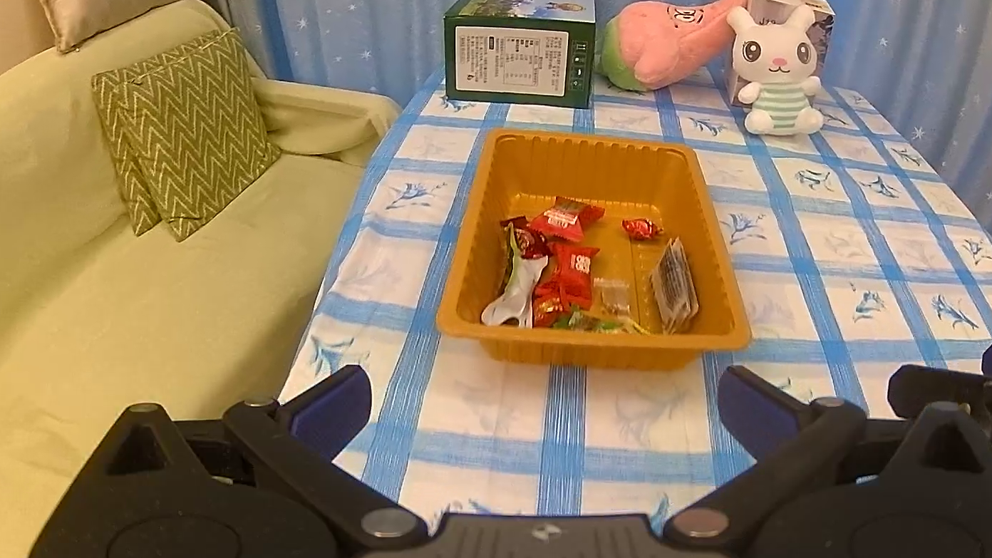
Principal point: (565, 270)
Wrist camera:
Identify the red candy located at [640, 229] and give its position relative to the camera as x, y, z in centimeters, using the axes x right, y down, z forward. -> 9.2, -1.0, 50.9
